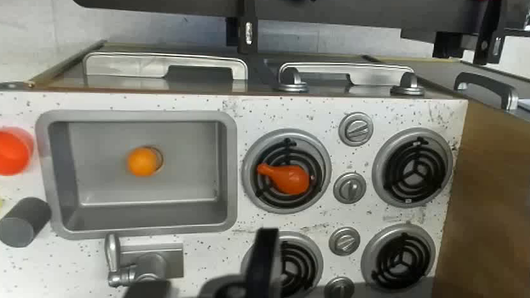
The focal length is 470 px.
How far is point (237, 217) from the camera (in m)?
0.679
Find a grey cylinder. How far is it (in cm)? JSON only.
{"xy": [27, 217], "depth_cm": 57.1}
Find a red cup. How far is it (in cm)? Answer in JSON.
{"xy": [4, 149], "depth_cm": 56.2}
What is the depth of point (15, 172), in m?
0.578
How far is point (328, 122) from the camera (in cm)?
65.9
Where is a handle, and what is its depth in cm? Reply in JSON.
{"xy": [103, 63], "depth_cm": 70.5}
